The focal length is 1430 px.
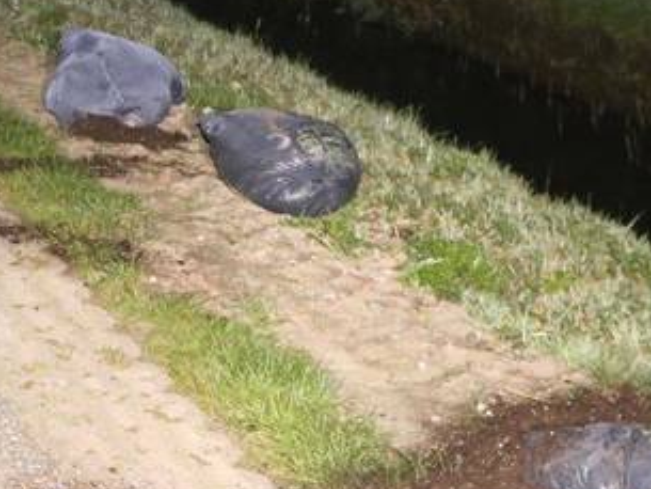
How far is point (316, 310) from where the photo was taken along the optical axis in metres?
5.71

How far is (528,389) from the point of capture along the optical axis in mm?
5209

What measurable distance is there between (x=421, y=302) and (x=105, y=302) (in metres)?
1.29

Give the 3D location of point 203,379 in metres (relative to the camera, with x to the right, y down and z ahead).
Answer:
(-0.42, 0.47, 4.98)

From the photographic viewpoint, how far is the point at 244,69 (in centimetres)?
921

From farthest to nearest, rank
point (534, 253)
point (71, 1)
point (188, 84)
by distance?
1. point (71, 1)
2. point (188, 84)
3. point (534, 253)

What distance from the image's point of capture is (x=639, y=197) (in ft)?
29.4

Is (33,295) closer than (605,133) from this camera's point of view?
Yes

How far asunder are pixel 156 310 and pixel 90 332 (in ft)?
0.93

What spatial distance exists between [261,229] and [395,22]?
22.7 ft

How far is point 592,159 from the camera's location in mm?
9643

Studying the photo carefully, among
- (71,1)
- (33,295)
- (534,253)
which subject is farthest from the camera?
(71,1)

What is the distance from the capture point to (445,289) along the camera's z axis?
19.7ft

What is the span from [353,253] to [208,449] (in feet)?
6.03

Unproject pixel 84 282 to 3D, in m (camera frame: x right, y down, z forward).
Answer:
(-0.97, 0.16, 5.70)

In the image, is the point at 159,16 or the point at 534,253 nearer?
the point at 534,253

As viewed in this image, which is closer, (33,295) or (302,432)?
(302,432)

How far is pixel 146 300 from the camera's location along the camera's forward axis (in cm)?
553

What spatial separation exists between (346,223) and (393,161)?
1092 millimetres

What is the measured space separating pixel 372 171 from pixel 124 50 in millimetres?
1582

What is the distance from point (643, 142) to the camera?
1020 cm

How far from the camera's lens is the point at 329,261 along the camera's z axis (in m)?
6.20

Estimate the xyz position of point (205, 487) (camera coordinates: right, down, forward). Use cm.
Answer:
(-37, 74, 441)
